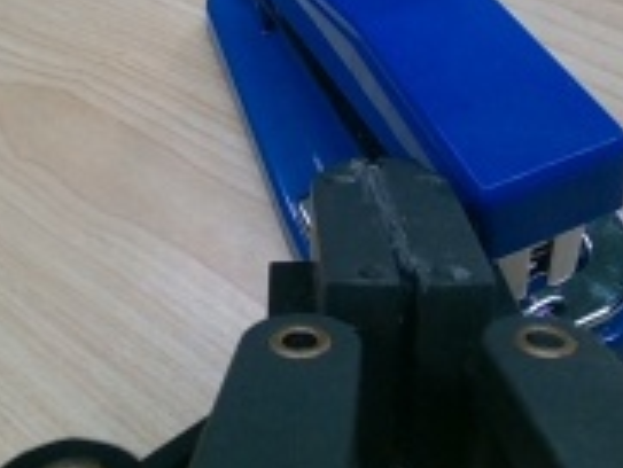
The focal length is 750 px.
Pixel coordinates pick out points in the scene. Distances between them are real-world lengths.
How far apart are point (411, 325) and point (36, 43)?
0.172 m

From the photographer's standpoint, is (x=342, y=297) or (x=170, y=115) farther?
(x=170, y=115)

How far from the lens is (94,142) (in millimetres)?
186

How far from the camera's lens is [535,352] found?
72mm

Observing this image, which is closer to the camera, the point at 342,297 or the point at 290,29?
the point at 342,297

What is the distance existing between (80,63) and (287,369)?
16.0cm

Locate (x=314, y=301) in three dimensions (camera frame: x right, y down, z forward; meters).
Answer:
(0.000, 0.008, 0.086)

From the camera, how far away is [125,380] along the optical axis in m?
0.146

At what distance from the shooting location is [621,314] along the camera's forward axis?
0.128 meters

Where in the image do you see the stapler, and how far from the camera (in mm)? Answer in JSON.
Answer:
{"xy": [431, 73], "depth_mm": 96}

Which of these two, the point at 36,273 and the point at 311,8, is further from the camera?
the point at 36,273

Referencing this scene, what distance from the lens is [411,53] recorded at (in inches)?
3.99

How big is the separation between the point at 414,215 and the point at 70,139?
0.409ft

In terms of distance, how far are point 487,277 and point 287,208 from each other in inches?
2.99

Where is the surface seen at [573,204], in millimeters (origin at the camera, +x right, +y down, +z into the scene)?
(35, -4, 101)

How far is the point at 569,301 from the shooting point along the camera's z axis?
12.7cm

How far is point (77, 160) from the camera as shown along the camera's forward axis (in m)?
0.183

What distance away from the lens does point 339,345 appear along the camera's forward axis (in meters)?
0.072
